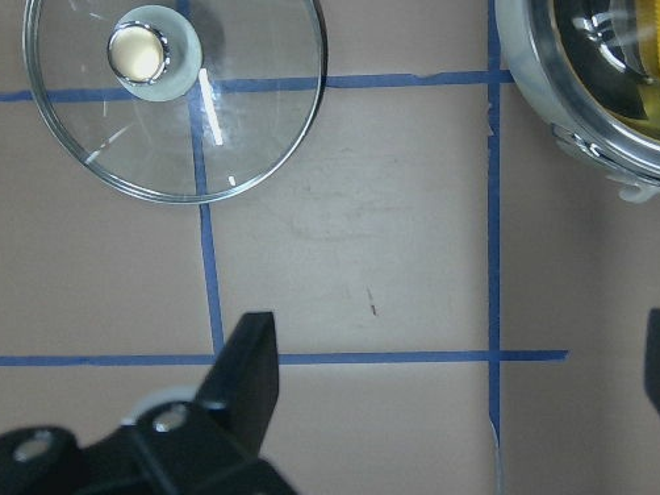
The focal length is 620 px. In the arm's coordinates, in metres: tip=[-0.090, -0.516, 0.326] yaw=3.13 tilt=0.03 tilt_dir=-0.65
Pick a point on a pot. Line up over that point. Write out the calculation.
Pot: at (576, 33)
Going straight down, the gripper lands at: (451, 146)
Offset right in the image ~ 0.085 m
Offset up in the image ~ 0.084 m
Image right, in the arm's axes = (cos(yaw), sin(yaw)) = (cos(3.13), sin(3.13)) = (-1.000, 0.012)
Image up, in the arm's axes = (-sin(yaw), cos(yaw)) = (-0.012, -1.000)
Move = offset right * image right + offset up * image up = 0.085 * (-1.000, 0.012) + 0.084 * (-0.012, -1.000) = (-0.086, -0.083) m
New position = tip + move = (-0.090, -0.516) + (-0.086, -0.083) = (-0.176, -0.599) m
Length of the move = sqrt((-0.086)**2 + (-0.083)**2) = 0.120 m
Lined up before moving (within 0.02 m)? 0.120 >= 0.02, so no
